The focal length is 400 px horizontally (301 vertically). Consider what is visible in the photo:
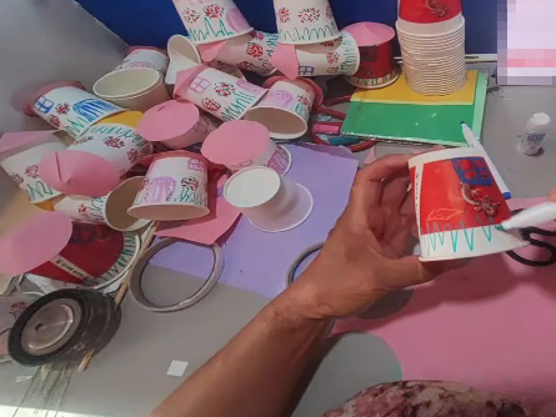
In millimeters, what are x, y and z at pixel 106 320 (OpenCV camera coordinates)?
(-137, 118, 444)

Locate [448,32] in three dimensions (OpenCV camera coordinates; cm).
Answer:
(16.6, -23.2, 34.0)

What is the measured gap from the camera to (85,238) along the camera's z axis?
437mm

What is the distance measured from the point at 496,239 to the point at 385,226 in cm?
9.4

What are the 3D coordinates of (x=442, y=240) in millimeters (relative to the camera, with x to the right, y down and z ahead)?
(95, 27, 234)

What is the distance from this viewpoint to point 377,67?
418 mm

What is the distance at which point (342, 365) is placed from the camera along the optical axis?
1.203 ft

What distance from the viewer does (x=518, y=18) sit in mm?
315

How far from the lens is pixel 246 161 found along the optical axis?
0.413 m

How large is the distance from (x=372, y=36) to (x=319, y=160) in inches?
7.72

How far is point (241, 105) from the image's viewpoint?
1.373 feet

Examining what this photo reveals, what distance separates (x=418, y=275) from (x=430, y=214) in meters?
0.057

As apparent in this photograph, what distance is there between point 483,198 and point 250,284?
267 millimetres

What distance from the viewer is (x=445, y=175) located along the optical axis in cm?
23.9

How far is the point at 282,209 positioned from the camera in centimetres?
39.9

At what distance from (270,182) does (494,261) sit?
0.717ft

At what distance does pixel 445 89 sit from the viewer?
0.399 metres
